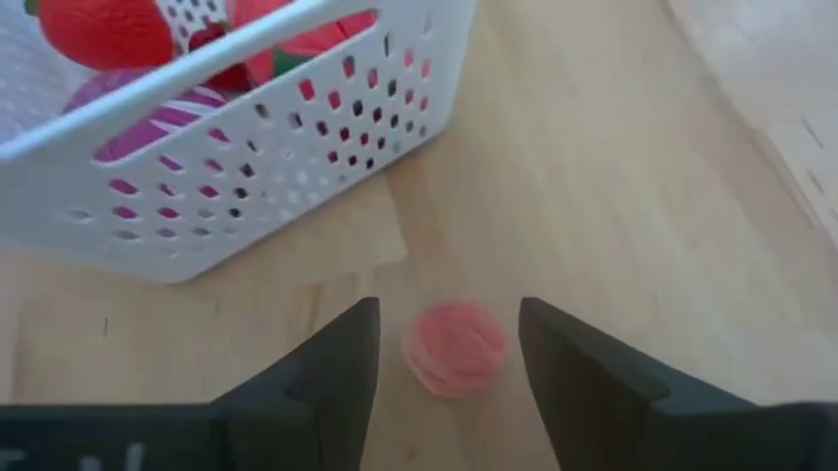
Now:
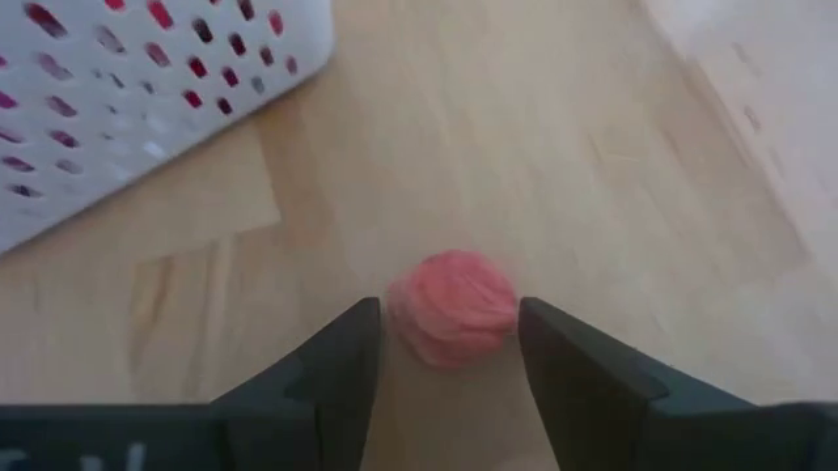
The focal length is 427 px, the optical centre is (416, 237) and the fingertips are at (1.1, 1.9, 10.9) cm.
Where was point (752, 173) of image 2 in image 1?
[816, 234]
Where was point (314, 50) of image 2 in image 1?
[438, 117]
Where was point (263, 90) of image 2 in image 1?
[399, 151]
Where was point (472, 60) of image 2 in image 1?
[565, 126]
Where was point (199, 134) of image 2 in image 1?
[344, 185]
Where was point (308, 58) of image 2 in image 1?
[432, 123]
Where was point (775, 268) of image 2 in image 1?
out of view
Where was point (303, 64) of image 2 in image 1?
[428, 128]
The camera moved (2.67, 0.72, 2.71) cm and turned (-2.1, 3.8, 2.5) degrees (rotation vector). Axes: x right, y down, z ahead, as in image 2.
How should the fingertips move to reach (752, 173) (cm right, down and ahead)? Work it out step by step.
In image 1: (816, 234)
Lens distortion: small
Corrected for the turn = (816, 234) rotated by (2.1, -3.8, -2.5) degrees = (766, 203)
Shift in y = 203 − 173 = 30 px
Pixels from centre = 203 − 237 = -34 px
Depth = (focal length × move down − pixels from centre × move ahead) / shift = (427 × 0.72 − (-34) × 2.71) / 30 = (307.44 − (-92.14)) / 30 = 399.58 / 30 = 13.3 cm
Right of the camera = (x − centre x) × depth / focal length = (752 − 416) × 13.3 / 427 = 10.5 cm
Down from the camera = (y − centre y) × depth / focal length = (173 − 237) × 13.3 / 427 = -2.0 cm
From the fingertips = (right, down, depth) − fingertips = (10.5, -2.0, 13.3) − (1.1, 1.9, 10.9) = (9.4, -3.9, 2.4) cm
Between the fingers? no
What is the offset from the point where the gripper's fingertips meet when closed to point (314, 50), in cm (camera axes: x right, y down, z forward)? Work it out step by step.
In image 1: (438, 117)
Lens distortion: small
Corrected for the turn = (438, 117) rotated by (2.1, -3.8, -2.5) degrees = (404, 100)
Shift in x = 404 − 314 = 90 px
Pixels from centre = 404 − 416 = -12 px
Depth = (focal length × move right − pixels from centre × move ahead) / shift = (427 × 2.67 − (-12) × 2.71) / 90 = (1140.09 − (-32.52)) / 90 = 1172.61 / 90 = 13.0 cm
Right of the camera = (x − centre x) × depth / focal length = (314 − 416) × 13.0 / 427 = -3.1 cm
Down from the camera = (y − centre y) × depth / focal length = (50 − 237) × 13.0 / 427 = -5.7 cm
From the fingertips = (right, down, depth) − fingertips = (-3.1, -5.7, 13.0) − (1.1, 1.9, 10.9) = (-4.2, -7.6, 2.1) cm
Between the fingers? no
